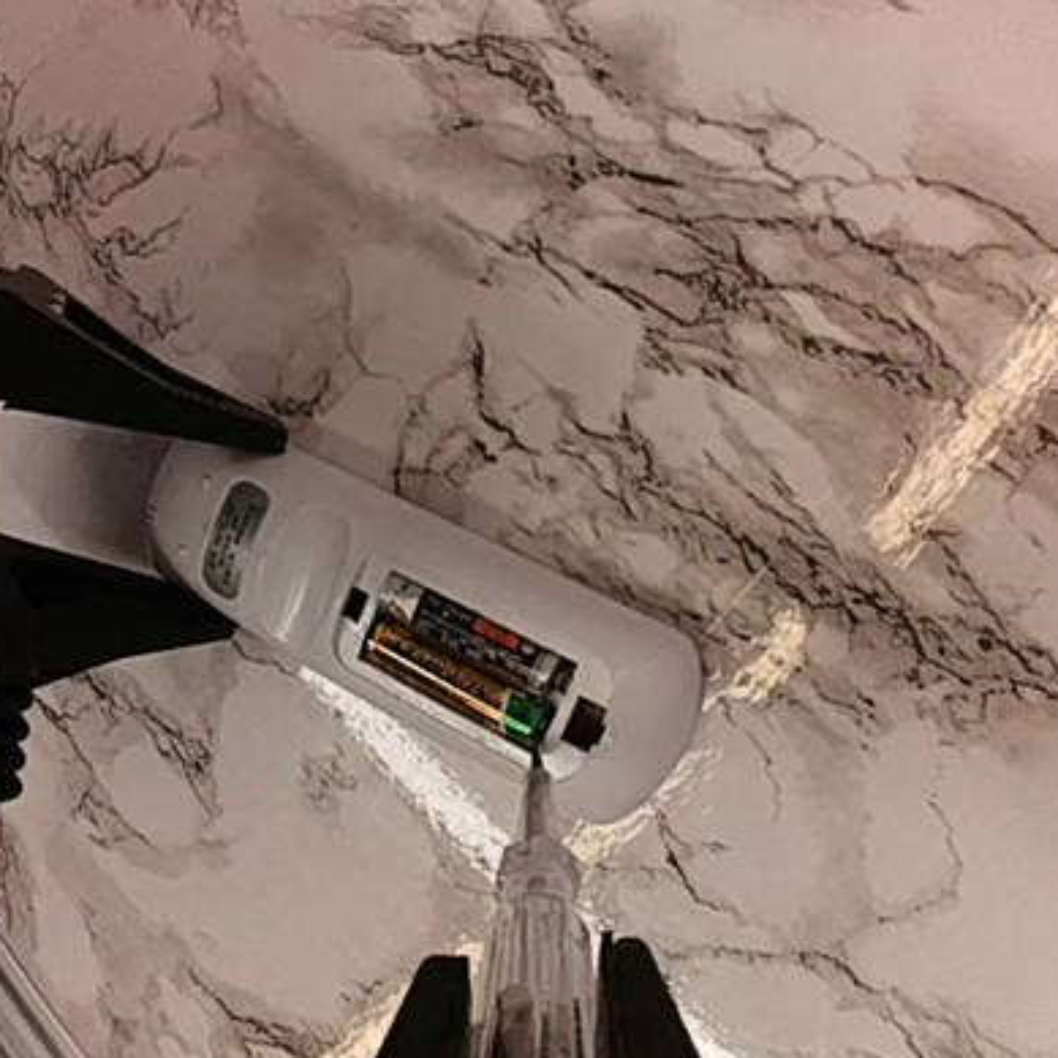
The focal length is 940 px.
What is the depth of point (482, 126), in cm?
22.3
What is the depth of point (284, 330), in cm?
23.8
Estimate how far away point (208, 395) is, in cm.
20.9
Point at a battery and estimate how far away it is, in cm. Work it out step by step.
Location: (463, 686)
Endpoints: (371, 633), (545, 733)
Span in the image = sqrt((545 - 371)^2 + (733 - 633)^2) = 201 px
Physical span: about 4.3 cm
Depth = focal length * physical span / span in the image = 940 * 4.3 / 201 = 20.1 cm
